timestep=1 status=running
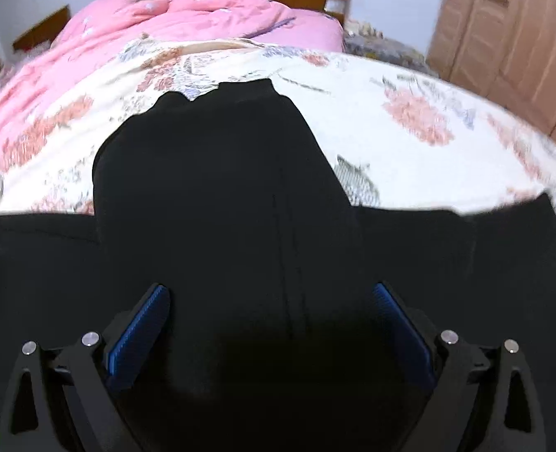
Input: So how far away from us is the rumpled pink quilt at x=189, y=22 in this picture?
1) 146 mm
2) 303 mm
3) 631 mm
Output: 3
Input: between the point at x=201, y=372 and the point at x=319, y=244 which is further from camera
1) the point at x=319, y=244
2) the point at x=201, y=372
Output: 1
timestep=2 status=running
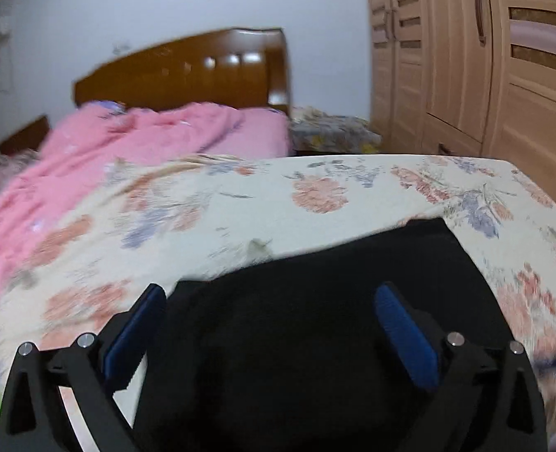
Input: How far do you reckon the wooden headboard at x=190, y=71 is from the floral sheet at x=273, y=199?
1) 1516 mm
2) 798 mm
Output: 1
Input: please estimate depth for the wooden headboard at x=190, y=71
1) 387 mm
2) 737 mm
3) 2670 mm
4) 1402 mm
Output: 4
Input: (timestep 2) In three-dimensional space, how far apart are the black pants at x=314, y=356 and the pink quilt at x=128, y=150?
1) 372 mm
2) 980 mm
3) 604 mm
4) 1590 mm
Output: 2
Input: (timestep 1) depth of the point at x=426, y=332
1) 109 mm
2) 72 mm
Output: 2
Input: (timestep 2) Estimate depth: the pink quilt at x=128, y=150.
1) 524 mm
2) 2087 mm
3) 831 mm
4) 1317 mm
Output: 3
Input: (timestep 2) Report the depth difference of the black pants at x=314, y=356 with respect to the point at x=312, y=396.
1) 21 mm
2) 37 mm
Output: 1
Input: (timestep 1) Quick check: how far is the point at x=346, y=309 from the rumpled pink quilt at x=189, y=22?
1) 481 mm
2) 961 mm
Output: 2
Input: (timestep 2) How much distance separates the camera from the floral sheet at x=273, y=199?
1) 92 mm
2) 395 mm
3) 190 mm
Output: 2
